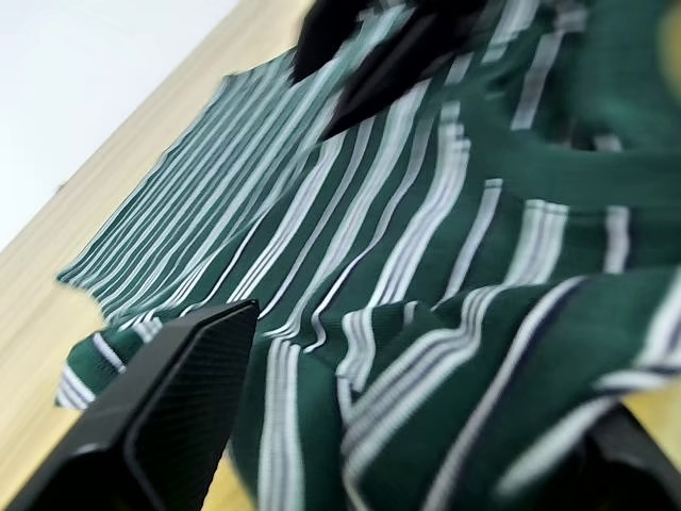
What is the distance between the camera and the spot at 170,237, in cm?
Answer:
25.5
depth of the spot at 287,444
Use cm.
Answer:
9.8
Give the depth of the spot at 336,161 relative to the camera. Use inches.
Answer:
7.3
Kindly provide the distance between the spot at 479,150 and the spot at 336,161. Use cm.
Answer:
8.0
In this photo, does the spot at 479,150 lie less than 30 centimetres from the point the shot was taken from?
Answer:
Yes
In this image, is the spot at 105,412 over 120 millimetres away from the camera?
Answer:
No
